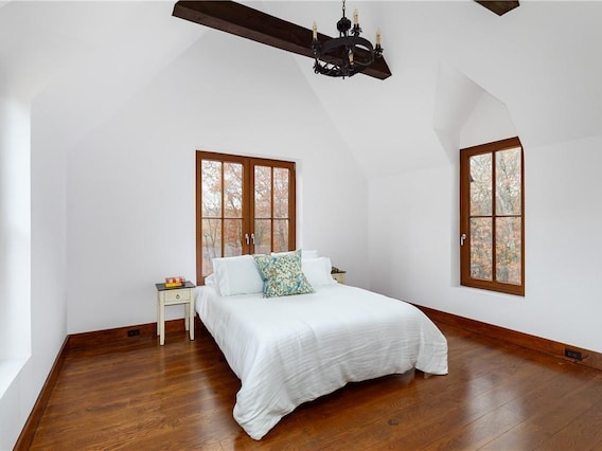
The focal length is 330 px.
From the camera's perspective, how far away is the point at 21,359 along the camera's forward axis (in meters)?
1.70

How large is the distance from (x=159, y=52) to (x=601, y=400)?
13.7 ft

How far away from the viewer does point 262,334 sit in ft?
6.78

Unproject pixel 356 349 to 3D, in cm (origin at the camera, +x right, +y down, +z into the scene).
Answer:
(38, 86, 229)

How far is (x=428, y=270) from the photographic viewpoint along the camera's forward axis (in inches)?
169

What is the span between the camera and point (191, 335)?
3.33 meters

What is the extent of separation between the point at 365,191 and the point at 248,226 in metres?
2.01

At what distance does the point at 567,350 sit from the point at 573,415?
1.09 meters

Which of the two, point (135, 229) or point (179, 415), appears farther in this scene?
point (135, 229)

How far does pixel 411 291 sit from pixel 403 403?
97.6 inches

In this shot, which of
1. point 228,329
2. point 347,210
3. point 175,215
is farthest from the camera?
point 347,210

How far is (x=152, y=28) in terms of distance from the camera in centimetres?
239

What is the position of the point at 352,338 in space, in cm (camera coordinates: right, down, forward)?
(35, 77, 228)

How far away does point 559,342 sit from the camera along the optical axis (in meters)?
3.05

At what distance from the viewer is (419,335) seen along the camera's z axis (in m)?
2.55

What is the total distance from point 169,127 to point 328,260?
227 cm

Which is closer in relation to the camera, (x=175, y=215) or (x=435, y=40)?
(x=435, y=40)

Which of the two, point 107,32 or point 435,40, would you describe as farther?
point 435,40

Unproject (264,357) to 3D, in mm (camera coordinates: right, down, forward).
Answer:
(-218, 778, 1939)

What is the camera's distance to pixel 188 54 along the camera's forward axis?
3550 millimetres

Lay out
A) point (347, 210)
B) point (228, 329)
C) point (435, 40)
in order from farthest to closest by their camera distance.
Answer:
1. point (347, 210)
2. point (435, 40)
3. point (228, 329)

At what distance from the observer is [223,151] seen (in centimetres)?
389

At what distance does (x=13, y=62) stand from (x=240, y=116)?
2430 millimetres
